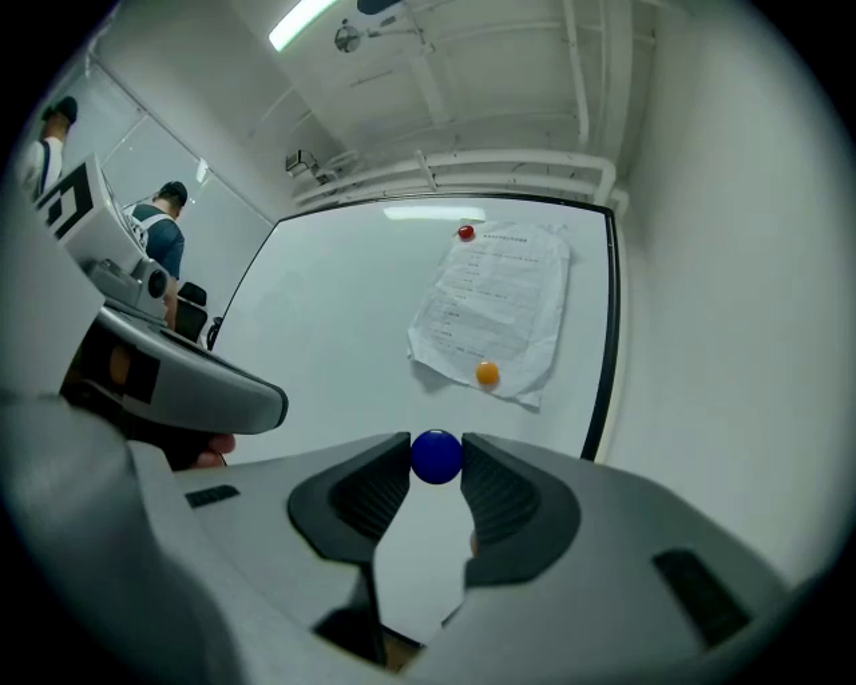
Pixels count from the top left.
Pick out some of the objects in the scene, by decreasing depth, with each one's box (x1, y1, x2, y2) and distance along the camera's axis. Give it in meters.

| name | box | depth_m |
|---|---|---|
| whiteboard | [215, 195, 617, 642] | 0.403 |
| white paper sheet | [408, 222, 570, 408] | 0.296 |
| orange round magnet | [476, 361, 499, 385] | 0.259 |

